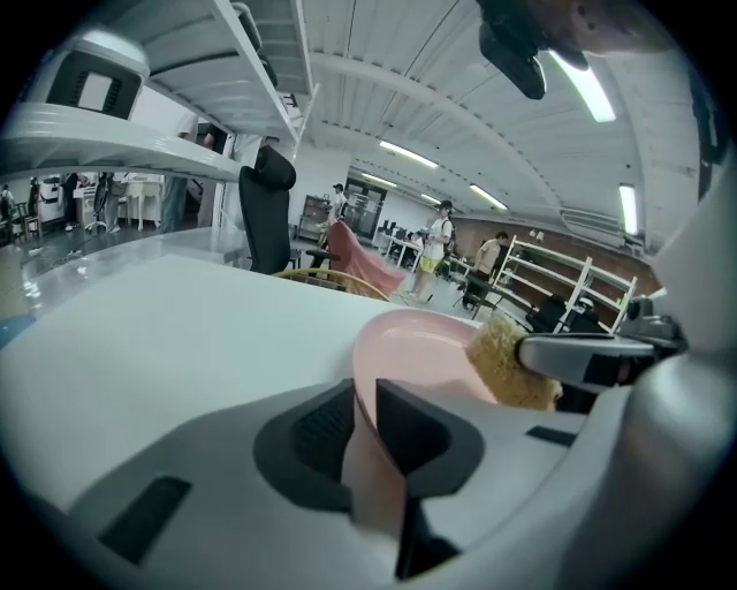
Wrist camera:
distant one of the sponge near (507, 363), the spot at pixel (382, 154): the spot at pixel (382, 154)
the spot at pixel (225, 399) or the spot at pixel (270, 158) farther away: the spot at pixel (270, 158)
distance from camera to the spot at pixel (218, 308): 18.0 centimeters
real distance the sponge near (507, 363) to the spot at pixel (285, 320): 23.2 centimeters
